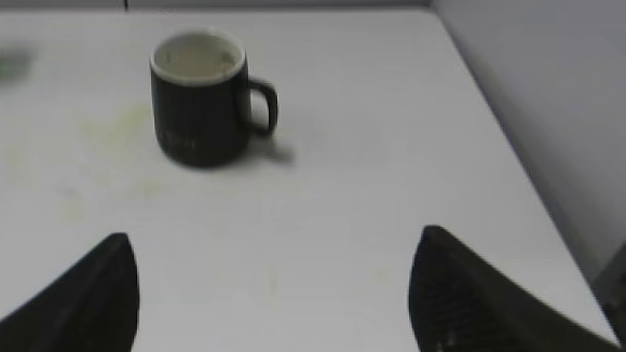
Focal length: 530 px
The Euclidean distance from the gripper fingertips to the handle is 13 inches.
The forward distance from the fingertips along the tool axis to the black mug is 12 inches.
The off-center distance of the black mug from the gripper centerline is 2 inches left.
